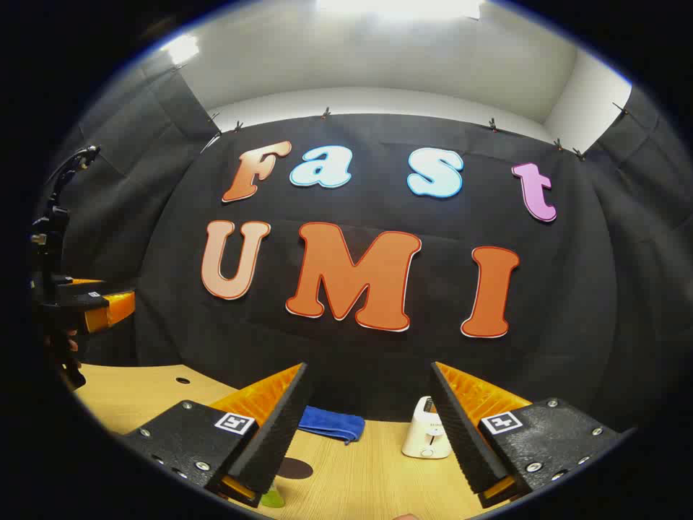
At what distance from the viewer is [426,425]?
34.0cm

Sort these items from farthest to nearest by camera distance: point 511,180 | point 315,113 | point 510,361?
1. point 315,113
2. point 511,180
3. point 510,361

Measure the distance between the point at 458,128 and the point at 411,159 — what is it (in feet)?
1.185

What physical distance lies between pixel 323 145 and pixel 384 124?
29.3 cm

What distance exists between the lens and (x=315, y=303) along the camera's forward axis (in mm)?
617

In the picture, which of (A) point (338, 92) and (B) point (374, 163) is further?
(A) point (338, 92)

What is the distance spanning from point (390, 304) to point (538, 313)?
18.30 inches

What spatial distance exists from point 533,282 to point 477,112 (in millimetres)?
1102

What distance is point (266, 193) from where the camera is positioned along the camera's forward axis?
0.787 metres

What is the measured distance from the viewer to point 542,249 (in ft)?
1.780

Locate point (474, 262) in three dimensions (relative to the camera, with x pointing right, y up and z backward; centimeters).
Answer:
(35.6, -0.6, -57.6)

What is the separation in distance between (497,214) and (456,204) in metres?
0.145

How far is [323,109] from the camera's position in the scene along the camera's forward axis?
1013 mm

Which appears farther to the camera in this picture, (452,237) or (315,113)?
(315,113)

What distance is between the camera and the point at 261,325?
24.76 inches

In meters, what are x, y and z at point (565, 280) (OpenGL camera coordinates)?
(0.705, -0.070, -0.493)

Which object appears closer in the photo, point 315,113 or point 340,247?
point 340,247

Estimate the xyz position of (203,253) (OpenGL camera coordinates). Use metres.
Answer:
(-0.533, 0.029, -0.739)

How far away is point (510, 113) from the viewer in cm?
87.6

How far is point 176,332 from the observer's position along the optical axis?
0.668m

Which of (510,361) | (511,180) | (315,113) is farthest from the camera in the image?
(315,113)

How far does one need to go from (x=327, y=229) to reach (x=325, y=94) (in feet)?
3.620

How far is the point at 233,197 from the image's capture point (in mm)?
816
